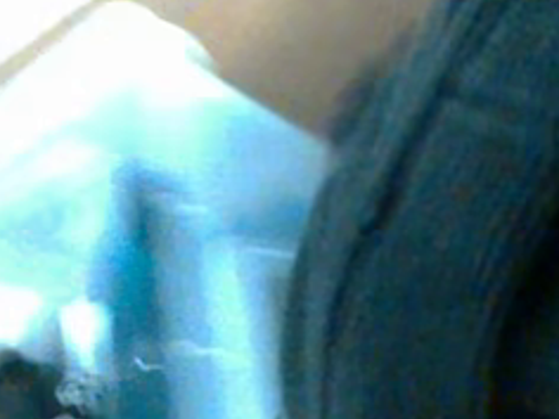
Distance of point (20, 209) from the lens, in centimetres?
44.2 cm.
Of point (240, 368) and point (219, 67), which has the smaller depth?
Point (240, 368).
whats closer to the camera point (24, 17) or point (185, 13)
Point (185, 13).
camera distance: point (157, 190) less than point (238, 15)? (yes/no)
Yes.
